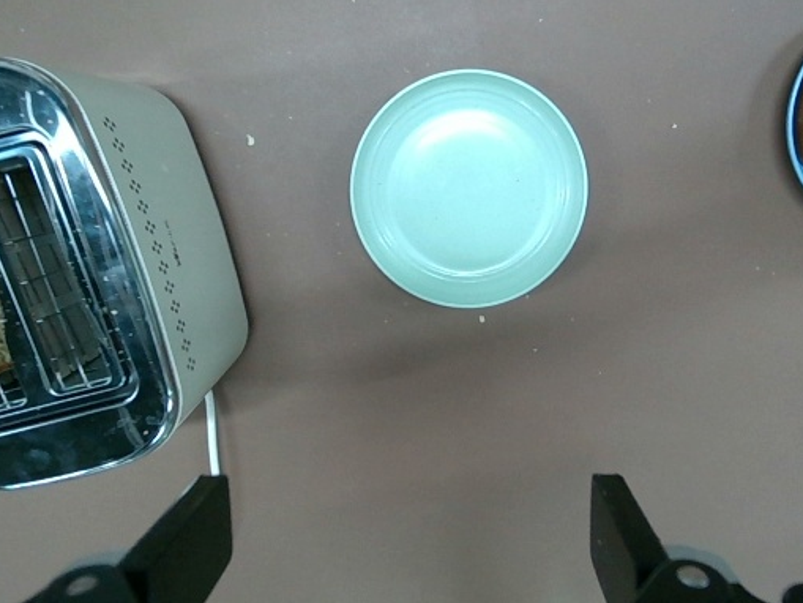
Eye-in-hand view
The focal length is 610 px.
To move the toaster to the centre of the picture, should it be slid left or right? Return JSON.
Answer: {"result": "right"}
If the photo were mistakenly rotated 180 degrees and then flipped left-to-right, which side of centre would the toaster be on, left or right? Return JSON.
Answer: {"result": "left"}
